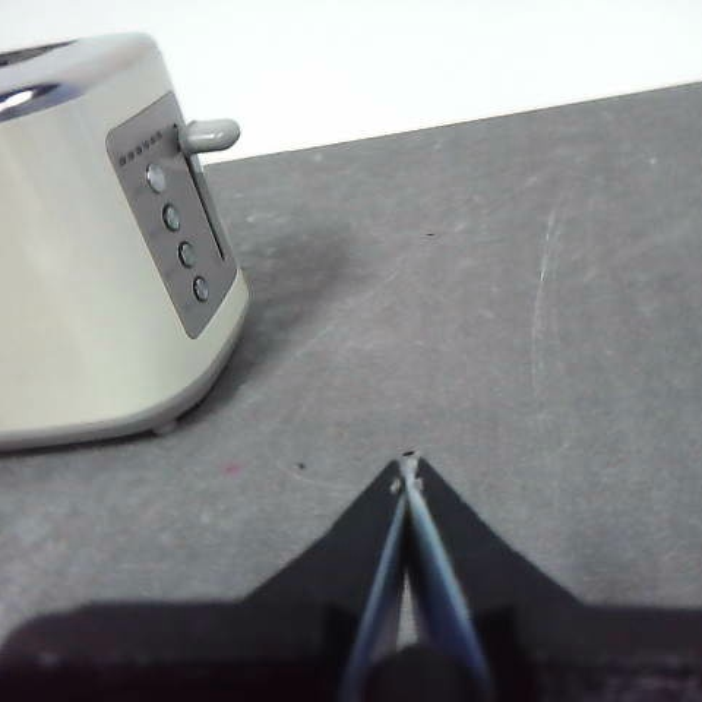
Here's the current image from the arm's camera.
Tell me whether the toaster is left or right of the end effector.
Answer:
left
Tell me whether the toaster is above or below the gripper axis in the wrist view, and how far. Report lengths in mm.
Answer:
up by 7 mm
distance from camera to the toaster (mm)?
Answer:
~289 mm
